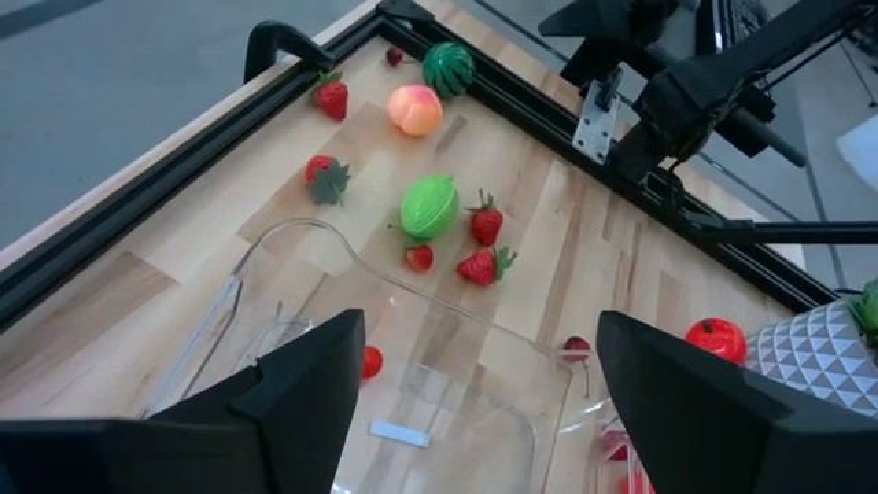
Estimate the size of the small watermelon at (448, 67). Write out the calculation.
Physical size: about 5.9 cm
Edge pixels: (448, 43), (448, 98)
Size in the image = 98 - 43 = 55 px
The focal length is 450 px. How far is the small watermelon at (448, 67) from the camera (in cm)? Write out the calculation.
Distance from the camera = focal length * physical size / size in the image = 450 * 5.9 / 55 = 48.3 cm
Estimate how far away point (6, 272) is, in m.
0.26
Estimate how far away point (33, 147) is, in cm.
114.7
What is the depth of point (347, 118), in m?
0.46
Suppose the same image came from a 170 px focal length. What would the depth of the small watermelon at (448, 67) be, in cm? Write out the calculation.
Distance from the camera = focal length * physical size / size in the image = 170 * 5.9 / 55 = 18.2 cm
